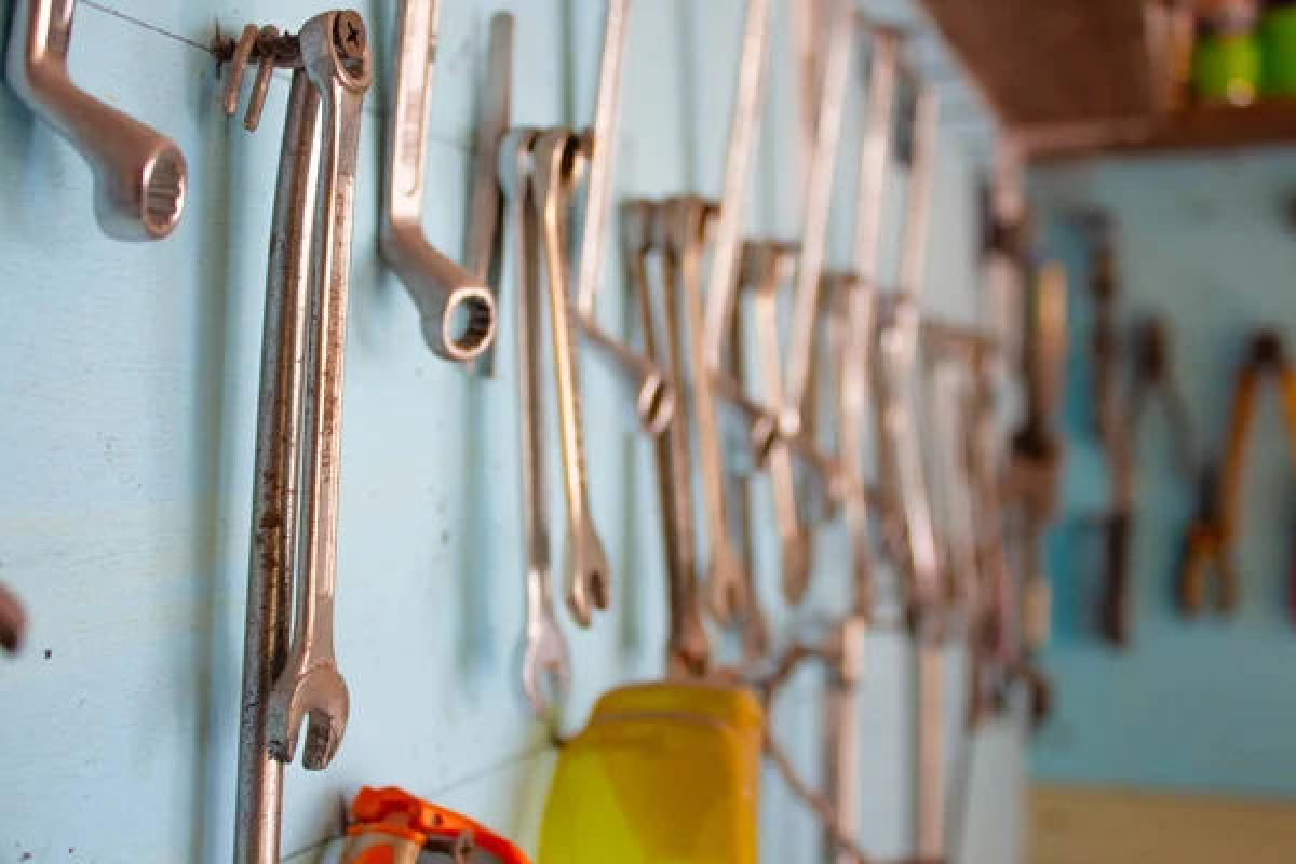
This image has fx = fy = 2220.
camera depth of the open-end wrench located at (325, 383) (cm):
62.5
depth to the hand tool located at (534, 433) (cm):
76.4
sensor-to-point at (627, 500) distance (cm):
90.4
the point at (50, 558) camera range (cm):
57.9
